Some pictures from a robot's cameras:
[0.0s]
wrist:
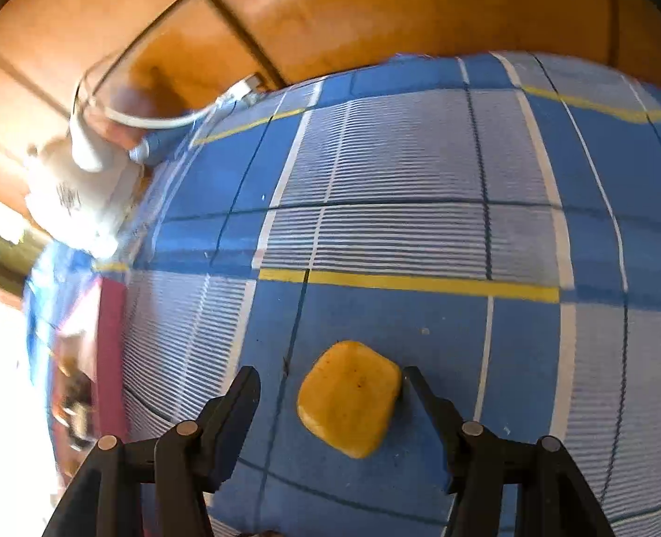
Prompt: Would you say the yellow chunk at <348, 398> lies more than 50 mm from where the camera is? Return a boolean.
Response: True

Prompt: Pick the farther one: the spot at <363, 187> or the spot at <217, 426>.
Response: The spot at <363, 187> is farther.

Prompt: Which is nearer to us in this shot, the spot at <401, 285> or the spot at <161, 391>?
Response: I'd say the spot at <401, 285>.

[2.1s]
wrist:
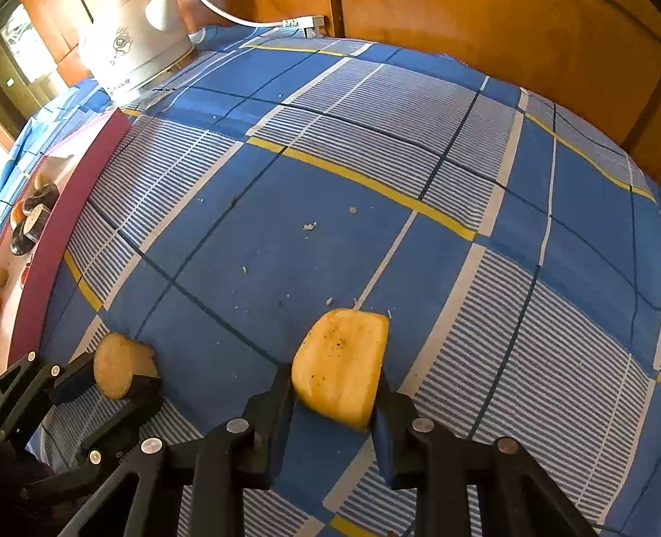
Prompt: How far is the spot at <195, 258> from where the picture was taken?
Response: 151 mm or so.

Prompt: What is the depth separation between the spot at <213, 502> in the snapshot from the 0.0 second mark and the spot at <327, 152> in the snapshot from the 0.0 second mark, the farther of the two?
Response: By about 72 mm.

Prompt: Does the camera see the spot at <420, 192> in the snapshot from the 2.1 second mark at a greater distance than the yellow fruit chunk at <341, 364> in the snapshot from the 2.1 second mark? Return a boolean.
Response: True

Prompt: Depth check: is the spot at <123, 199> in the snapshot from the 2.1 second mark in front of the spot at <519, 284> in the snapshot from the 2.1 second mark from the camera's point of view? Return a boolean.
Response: False

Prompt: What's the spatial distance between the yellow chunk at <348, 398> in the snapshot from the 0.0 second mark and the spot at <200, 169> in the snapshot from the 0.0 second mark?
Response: My estimate is 254 mm.

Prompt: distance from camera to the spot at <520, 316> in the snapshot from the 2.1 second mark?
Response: That's 120 mm.

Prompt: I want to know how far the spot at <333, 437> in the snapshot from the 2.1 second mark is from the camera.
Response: About 106 mm.

